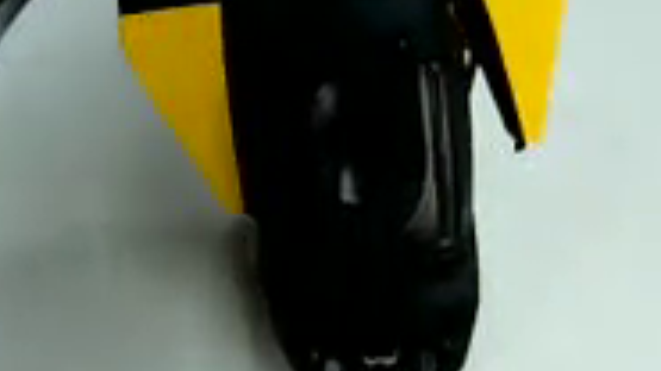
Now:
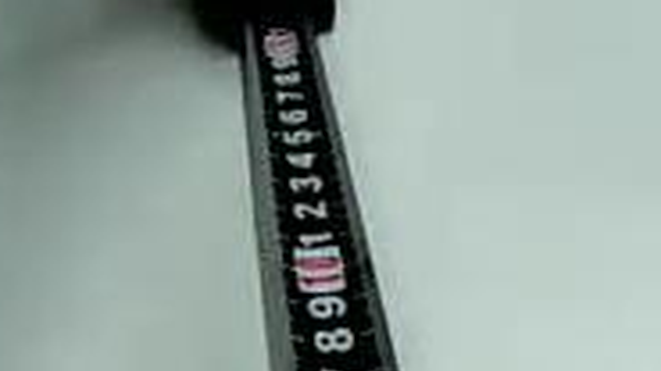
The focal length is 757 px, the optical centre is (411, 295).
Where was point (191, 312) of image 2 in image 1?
out of view
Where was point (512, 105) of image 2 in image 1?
out of view
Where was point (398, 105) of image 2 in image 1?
out of view
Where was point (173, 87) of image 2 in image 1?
out of view
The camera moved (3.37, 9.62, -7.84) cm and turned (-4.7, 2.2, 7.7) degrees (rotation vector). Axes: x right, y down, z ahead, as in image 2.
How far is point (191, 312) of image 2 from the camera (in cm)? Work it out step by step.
In image 1: out of view, so can't triangulate
Depth by eye ≈ 18.3 cm
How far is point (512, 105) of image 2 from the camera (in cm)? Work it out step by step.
In image 1: out of view, so can't triangulate
Depth by eye ≈ 21.7 cm
